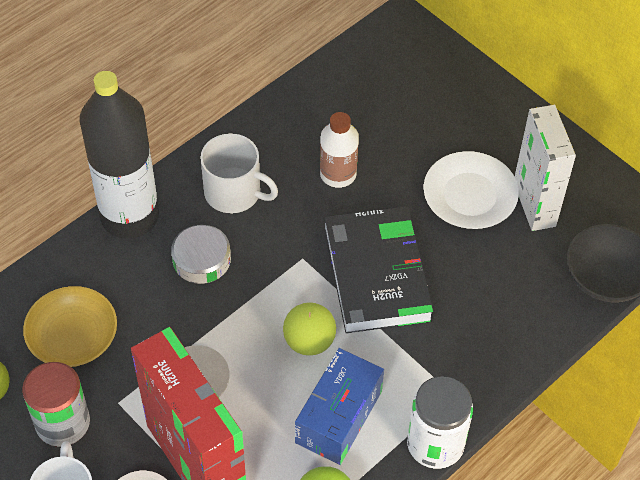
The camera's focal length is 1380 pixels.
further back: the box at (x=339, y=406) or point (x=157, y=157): point (x=157, y=157)
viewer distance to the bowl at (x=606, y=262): 2.02 meters
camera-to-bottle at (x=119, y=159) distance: 1.88 meters
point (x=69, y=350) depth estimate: 1.93 meters
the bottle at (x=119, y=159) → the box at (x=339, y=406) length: 0.45 meters
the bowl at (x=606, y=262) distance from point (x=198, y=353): 0.61 meters
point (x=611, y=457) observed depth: 2.74 meters
